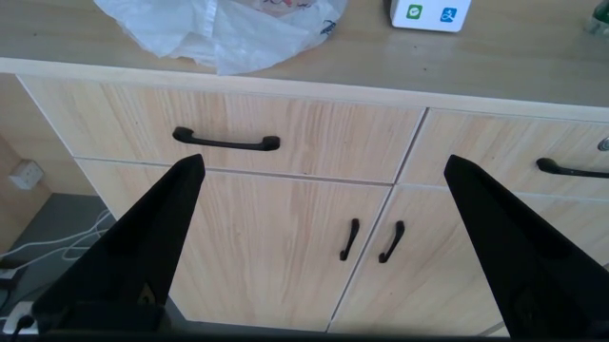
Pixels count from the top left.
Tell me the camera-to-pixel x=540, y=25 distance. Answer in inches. about 19.0 in
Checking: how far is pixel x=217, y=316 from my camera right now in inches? about 36.7 in
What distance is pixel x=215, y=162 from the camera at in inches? about 16.7 in
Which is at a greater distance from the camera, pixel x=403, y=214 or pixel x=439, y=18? pixel x=403, y=214
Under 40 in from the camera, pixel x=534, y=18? yep
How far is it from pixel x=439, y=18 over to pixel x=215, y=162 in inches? about 13.8 in
